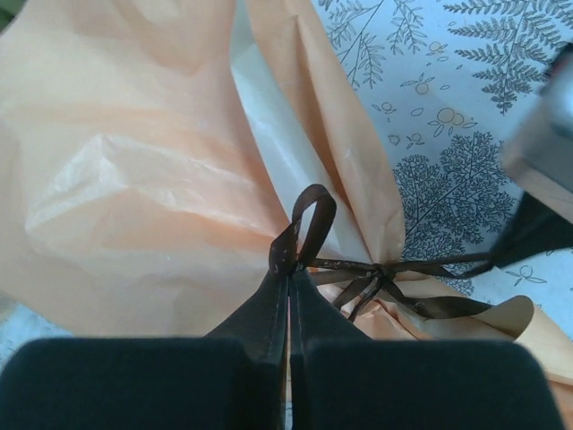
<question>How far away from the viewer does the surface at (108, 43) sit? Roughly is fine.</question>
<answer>Roughly 21 centimetres from the viewpoint.</answer>
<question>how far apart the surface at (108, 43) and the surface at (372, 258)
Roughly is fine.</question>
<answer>That's roughly 18 centimetres.</answer>
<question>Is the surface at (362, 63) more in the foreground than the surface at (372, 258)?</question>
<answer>No</answer>
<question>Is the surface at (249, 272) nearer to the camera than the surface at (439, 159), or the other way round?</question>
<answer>Pretty sure it's the surface at (249, 272).</answer>
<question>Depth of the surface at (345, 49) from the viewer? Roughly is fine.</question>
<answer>It's about 27 centimetres away.</answer>
